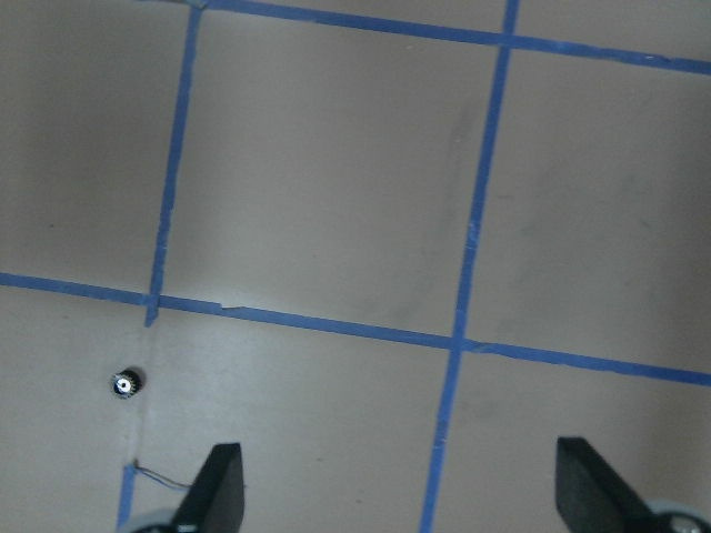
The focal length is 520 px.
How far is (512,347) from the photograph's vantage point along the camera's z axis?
0.41m

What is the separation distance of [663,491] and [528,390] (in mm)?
137

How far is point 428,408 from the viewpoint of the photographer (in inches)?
16.31

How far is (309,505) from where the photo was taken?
0.42m

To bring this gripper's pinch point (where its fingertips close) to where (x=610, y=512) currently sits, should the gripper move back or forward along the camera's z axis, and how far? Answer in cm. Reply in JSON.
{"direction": "back", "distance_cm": 4.6}

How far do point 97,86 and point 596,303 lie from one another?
1.415 ft

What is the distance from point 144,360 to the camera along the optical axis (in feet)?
1.38

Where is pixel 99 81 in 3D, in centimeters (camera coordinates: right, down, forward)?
(-20.6, -14.7, 41.0)

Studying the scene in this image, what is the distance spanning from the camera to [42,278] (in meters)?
0.42

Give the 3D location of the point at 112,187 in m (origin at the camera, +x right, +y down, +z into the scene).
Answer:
(-0.196, -0.064, 0.414)

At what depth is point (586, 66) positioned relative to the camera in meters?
0.40

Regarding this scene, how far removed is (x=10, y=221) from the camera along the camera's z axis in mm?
418

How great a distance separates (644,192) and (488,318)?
0.510 feet

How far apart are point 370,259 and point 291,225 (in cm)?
6.8

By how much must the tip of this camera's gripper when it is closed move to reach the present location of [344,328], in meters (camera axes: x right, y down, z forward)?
(-0.022, -0.008, 0.253)

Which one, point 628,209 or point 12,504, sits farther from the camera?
point 12,504

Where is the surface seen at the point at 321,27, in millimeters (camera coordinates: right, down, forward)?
(-28, -187, 403)

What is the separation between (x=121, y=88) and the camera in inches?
16.15

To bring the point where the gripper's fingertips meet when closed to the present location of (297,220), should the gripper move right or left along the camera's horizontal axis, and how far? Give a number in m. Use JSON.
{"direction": "left", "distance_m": 0.060}

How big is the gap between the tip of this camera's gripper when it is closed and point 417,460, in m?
0.28

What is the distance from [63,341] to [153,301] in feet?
0.27

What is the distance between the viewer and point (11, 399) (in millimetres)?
425

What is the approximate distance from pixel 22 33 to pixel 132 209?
16.6 centimetres
